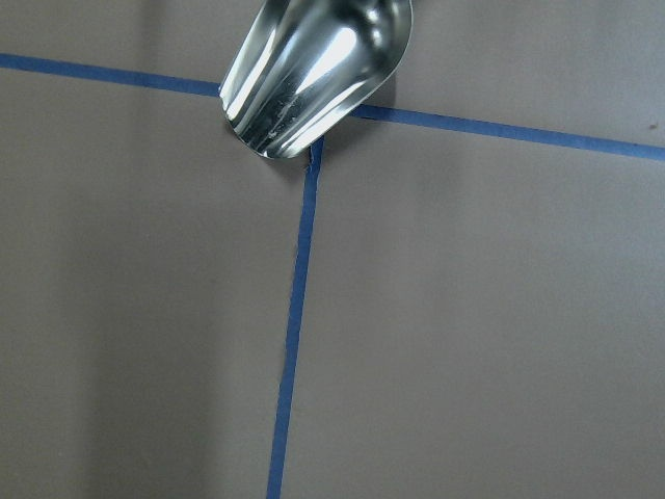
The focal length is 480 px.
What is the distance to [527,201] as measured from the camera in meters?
0.37

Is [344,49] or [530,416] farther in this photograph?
[530,416]

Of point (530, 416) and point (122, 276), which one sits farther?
point (530, 416)

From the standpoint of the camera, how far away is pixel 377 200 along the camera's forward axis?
1.181ft

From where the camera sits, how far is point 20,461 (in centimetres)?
34.3

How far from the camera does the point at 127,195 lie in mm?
346

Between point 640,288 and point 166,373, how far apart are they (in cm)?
36.9

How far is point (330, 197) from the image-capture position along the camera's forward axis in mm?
357

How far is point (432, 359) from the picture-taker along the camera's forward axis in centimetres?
36.5

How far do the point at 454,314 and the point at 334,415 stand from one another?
118mm

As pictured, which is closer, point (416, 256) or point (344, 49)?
point (344, 49)

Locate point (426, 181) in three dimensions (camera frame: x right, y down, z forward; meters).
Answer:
(0.070, -0.050, 0.362)

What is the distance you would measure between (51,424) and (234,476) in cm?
13.6

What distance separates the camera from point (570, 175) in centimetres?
37.1

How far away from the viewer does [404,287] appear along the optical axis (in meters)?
0.36

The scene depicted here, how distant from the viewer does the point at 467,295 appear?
36.6cm

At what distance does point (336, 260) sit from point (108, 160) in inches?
7.05

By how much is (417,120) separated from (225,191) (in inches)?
5.99

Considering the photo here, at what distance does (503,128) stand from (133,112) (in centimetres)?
27.4

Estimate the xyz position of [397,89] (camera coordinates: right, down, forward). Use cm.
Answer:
(4.8, -11.8, 36.0)

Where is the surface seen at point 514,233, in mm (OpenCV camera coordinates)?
(139, -11, 368)
